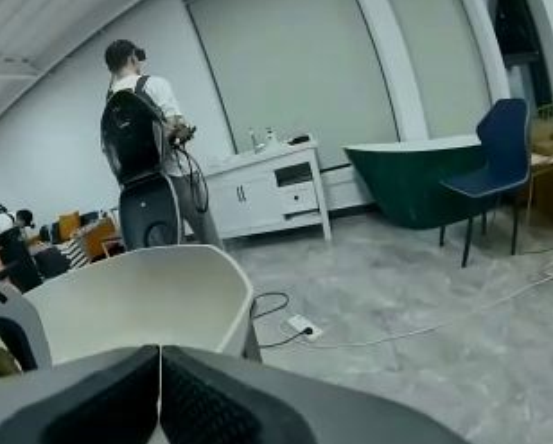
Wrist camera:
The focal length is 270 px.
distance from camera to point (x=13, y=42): 160 cm
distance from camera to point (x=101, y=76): 240 cm
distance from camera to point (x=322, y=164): 270 cm
